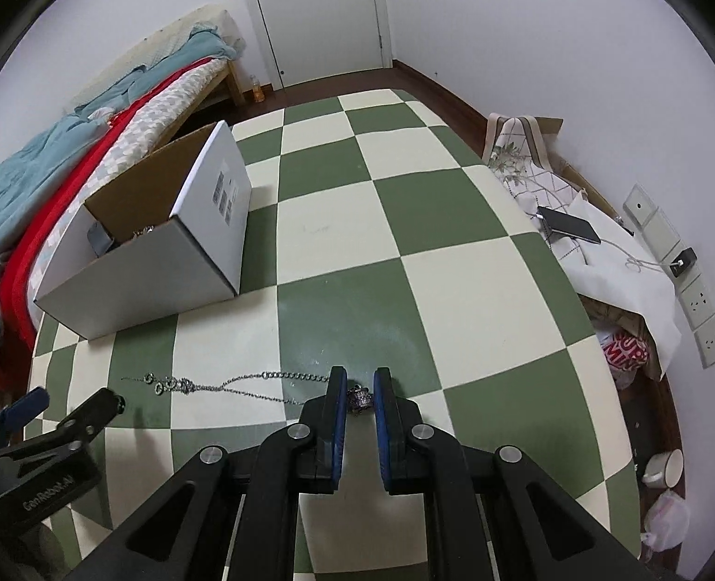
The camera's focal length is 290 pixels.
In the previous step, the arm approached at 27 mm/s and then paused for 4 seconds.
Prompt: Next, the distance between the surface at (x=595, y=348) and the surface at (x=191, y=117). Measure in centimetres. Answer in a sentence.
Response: A straight line from the surface at (x=595, y=348) to the surface at (x=191, y=117) would be 278.9 cm long.

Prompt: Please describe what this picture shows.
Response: A robotic gripper is positioned at a thin metal chain with a small ornament on a green-and-white checkered surface, with a bed, a door and wall outlets visible in the room.

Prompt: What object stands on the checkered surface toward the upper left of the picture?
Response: An open white cardboard box.

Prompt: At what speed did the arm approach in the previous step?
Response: The arm approached at 27 mm/s.

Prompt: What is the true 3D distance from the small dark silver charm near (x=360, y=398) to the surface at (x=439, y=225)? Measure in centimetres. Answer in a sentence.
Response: In the real scene, the small dark silver charm near (x=360, y=398) and the surface at (x=439, y=225) are separated by 12.0 cm, point to point.

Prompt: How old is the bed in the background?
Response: The photo cannot show that.

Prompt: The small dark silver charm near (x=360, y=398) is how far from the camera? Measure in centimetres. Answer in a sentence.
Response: The small dark silver charm near (x=360, y=398) is at a depth of 12.6 cm.

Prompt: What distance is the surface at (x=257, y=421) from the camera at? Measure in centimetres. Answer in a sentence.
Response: From the viewpoint of this photo, the surface at (x=257, y=421) is 12.7 cm away.

